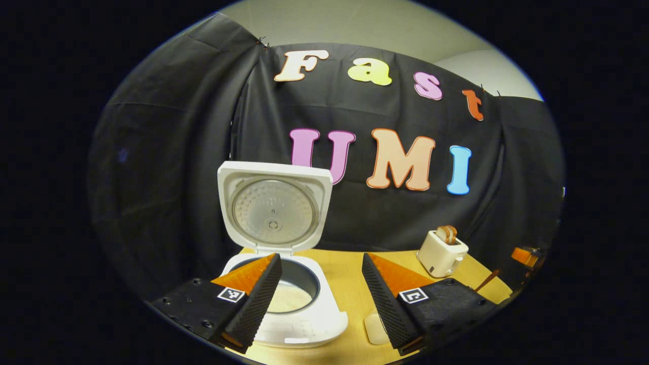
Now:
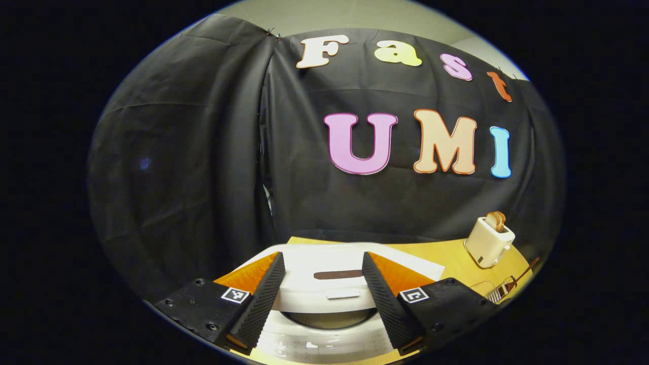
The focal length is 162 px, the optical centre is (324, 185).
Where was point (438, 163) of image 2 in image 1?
[391, 180]
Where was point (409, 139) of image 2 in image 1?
[366, 156]
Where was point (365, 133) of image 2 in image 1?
[325, 148]
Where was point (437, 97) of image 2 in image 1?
[398, 116]
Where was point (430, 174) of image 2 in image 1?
[383, 189]
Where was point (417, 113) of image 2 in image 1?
[374, 132]
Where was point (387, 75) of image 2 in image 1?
[354, 93]
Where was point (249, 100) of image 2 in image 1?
[225, 109]
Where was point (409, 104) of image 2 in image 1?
[370, 123]
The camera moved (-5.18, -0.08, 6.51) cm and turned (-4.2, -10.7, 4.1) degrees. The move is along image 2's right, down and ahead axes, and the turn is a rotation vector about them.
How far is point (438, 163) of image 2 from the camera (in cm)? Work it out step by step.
Same point in image 1: (391, 180)
Lens distortion: too large to triangulate
Depth by eye: about 54.4 cm
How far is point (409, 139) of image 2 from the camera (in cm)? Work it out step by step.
Same point in image 1: (366, 156)
Lens distortion: too large to triangulate
Depth by eye: about 55.9 cm
